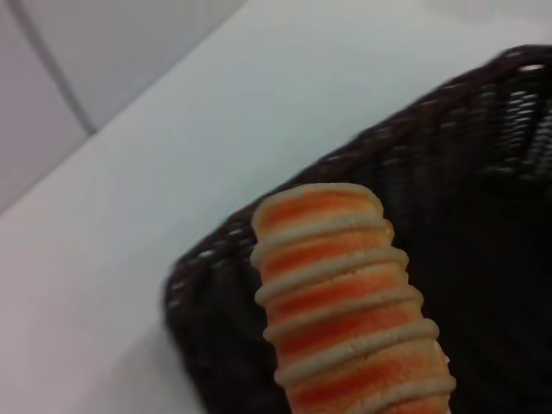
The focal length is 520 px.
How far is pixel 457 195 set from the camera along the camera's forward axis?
381 millimetres

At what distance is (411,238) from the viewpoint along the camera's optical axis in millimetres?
372

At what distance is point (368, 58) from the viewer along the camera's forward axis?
464 millimetres

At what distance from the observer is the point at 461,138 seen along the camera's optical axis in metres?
0.348

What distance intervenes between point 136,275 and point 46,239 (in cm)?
8.7

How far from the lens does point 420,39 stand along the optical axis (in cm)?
46.5

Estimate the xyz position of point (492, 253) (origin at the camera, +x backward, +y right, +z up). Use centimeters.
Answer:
(-35.8, 15.0, -3.0)

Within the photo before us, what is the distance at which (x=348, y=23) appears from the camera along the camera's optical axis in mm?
488

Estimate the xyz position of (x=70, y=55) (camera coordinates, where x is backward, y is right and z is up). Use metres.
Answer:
(-0.398, -0.150, 0.115)

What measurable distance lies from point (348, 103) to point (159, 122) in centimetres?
16.4

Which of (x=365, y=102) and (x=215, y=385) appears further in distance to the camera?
(x=365, y=102)

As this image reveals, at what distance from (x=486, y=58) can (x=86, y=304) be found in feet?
1.237

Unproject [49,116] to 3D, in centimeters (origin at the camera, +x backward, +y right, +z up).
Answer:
(-41.3, -17.2, 7.3)

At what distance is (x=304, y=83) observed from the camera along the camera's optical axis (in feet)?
1.513

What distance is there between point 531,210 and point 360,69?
185 millimetres

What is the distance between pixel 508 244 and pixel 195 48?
12.70 inches

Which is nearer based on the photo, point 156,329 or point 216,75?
point 156,329

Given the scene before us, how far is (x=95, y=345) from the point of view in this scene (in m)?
0.373

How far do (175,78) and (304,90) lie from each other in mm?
122

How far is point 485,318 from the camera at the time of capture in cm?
33.8

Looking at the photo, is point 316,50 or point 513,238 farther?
point 316,50
